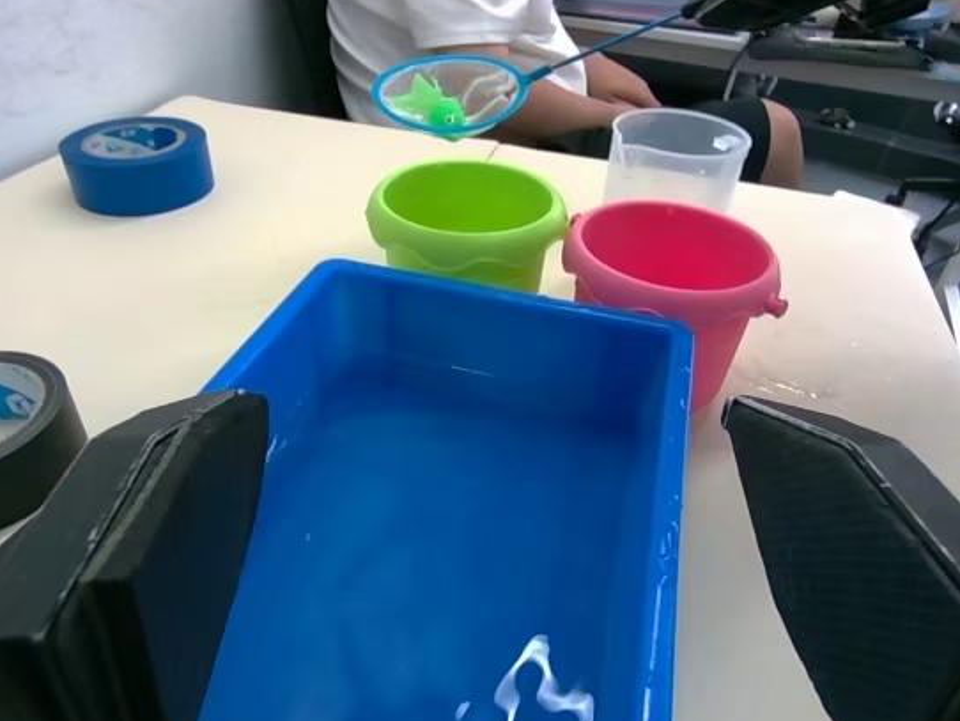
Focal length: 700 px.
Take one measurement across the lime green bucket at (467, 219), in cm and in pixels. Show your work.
Physical span ≈ 10.5 cm
Endpoints: (370, 201), (562, 237)
Apparent span = √((562 - 370)² + (237 - 201)²) = 195 px
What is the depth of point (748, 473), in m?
0.092
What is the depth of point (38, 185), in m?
0.600
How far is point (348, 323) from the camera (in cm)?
35.6
